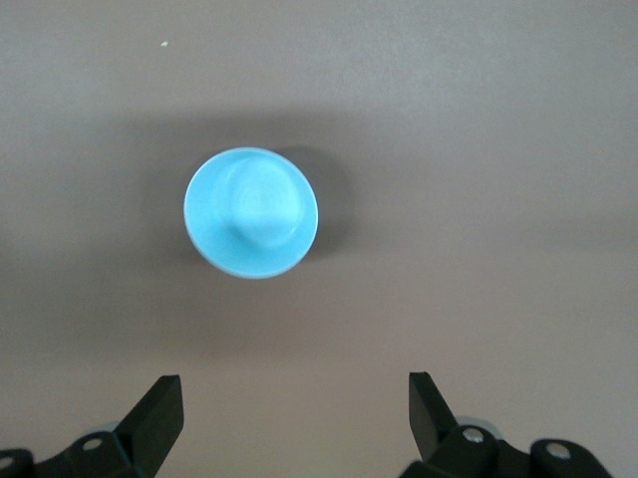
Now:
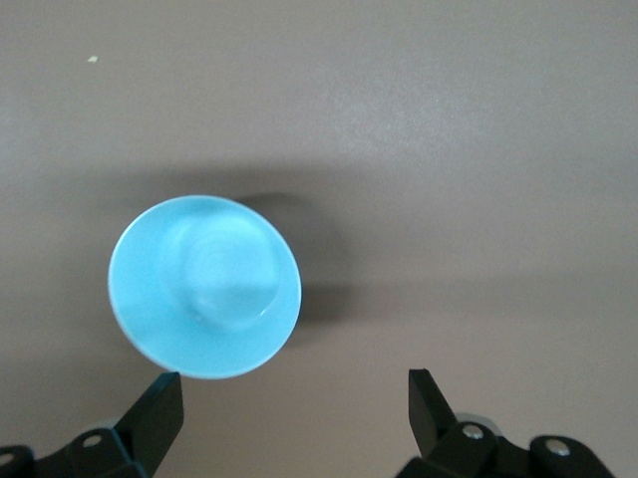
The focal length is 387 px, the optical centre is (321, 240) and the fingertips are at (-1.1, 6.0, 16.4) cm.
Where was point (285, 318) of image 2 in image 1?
[305, 239]
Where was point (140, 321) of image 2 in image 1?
[204, 236]
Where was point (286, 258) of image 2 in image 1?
[307, 192]
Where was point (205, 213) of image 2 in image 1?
[247, 161]
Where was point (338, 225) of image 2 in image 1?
[347, 166]
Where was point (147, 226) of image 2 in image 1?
[208, 170]
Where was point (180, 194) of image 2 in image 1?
[228, 147]
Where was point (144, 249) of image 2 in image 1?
[205, 187]
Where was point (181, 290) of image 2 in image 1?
[230, 217]
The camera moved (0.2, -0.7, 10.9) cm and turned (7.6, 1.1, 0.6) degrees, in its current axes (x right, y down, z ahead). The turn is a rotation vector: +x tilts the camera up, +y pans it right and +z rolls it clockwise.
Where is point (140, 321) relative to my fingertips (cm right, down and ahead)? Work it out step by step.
Same point in image 1: (204, 236)
Lens distortion: small
With the camera's turn undone = (204, 236) rotated by (-7.6, -1.1, -0.6) degrees = (195, 289)
Parallax in x = 195 - 140 = 55 px
Pixels from centre = 195 - 321 = -126 px
Depth = (focal length * move right - pixels from centre * move ahead) / parallax = (387 * 0.2 - (-126) * 10.9) / 55 = (77.4 - (-1373.4)) / 55 = 1450.8 / 55 = 26.4 cm
Right of the camera ~ -12.5 cm
Down from the camera ~ 5.6 cm
From the fingertips = (right, down, depth) - fingertips = (-12.5, 5.6, 26.4) - (-1.1, 6.0, 16.4) = (-11.4, -0.4, 10.0) cm
Between the fingers? no
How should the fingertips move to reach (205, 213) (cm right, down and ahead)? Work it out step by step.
Same point in image 1: (247, 161)
Lens distortion: small
With the camera's turn undone = (247, 161) rotated by (-7.6, -1.1, -0.6) degrees = (240, 214)
Parallax in x = 240 - 205 = 35 px
Pixels from centre = 240 - 321 = -81 px
Depth = (focal length * move right - pixels from centre * move ahead) / parallax = (387 * 0.2 - (-81) * 10.9) / 35 = (77.4 - (-882.9)) / 35 = 960.3 / 35 = 27.4 cm
Right of the camera = (x - centre x) * depth / focal length = (205 - 321) * 27.4 / 387 = -8.2 cm
Down from the camera = (y - centre y) * depth / focal length = (213 - 240) * 27.4 / 387 = -1.9 cm
From the fingertips = (right, down, depth) - fingertips = (-8.2, -1.9, 27.4) - (-1.1, 6.0, 16.4) = (-7.1, -7.9, 11.0) cm
Between the fingers? no
